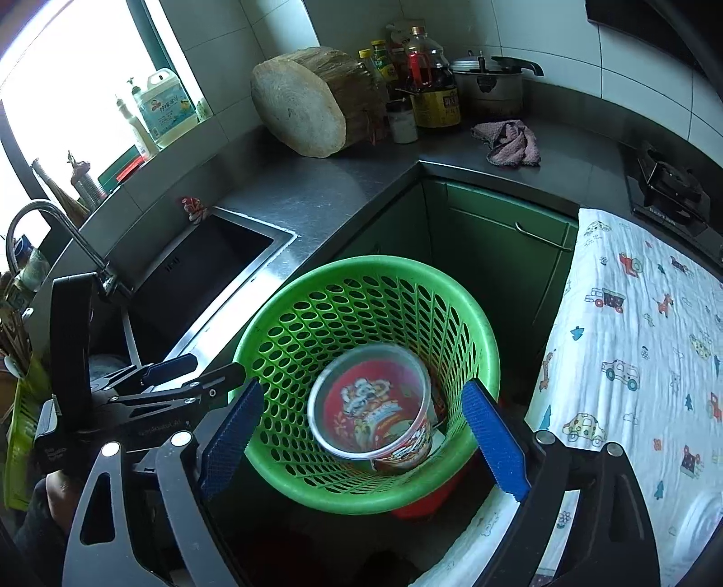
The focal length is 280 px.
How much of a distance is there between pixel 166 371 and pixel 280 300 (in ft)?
0.520

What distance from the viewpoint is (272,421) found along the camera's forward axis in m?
0.288

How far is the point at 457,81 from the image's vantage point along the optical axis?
0.516 m

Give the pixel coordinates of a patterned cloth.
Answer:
(633, 339)

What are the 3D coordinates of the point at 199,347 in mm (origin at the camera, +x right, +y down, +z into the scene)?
(-232, 58, 349)

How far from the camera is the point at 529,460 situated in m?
0.064

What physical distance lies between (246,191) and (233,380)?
0.608 metres

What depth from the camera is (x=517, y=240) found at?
483mm

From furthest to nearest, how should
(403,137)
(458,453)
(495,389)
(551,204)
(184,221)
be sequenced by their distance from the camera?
1. (184,221)
2. (403,137)
3. (551,204)
4. (495,389)
5. (458,453)

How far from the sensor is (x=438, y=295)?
0.283 meters

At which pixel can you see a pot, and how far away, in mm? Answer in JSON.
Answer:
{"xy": [488, 86], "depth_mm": 466}

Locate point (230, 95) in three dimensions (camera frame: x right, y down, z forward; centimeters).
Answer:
(-37.6, -61.1, 56.3)

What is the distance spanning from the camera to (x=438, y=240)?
0.645 meters

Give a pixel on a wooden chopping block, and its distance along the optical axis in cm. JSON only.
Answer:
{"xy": [307, 100], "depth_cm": 46.2}

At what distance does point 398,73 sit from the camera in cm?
53.0

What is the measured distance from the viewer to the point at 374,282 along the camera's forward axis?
338 millimetres

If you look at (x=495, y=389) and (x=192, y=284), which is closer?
(x=495, y=389)

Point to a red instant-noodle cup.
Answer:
(375, 416)

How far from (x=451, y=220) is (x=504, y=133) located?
0.242m

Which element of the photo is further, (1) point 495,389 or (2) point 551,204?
(2) point 551,204

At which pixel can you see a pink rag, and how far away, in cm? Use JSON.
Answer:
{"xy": [509, 142], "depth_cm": 42.9}

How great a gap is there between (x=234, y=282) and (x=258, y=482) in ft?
1.393
